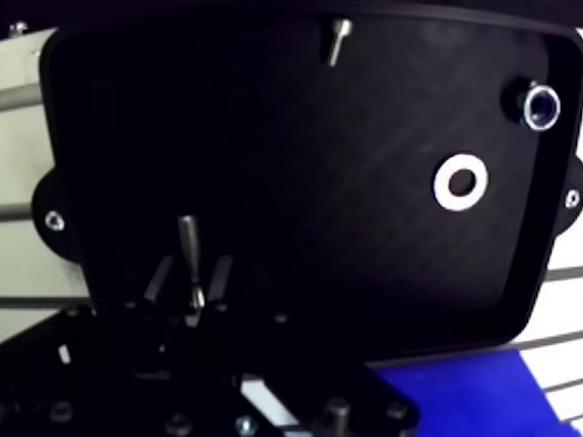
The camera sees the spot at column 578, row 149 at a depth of 17 centimetres.
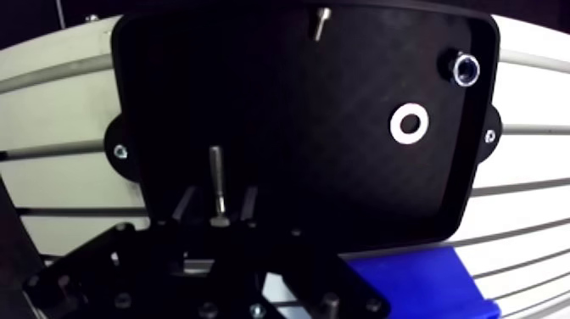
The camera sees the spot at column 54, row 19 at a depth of 14 centimetres.
